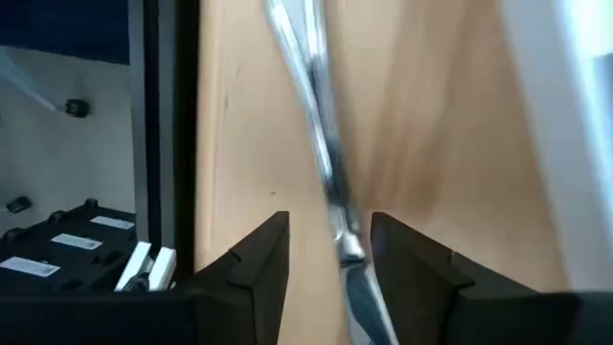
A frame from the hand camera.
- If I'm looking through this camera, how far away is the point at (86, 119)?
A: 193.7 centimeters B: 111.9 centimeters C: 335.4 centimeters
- B
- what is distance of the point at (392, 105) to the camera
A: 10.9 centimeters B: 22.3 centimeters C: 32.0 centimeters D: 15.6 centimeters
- A
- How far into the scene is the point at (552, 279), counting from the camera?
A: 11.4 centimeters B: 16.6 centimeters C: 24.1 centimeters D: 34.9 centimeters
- A
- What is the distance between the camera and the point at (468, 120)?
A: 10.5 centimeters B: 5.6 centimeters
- A
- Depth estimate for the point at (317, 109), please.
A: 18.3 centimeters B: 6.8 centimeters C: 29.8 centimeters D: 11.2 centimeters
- D
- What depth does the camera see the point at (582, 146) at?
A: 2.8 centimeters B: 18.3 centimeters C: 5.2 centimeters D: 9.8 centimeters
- D
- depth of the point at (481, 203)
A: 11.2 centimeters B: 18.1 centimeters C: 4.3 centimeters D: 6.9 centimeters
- A
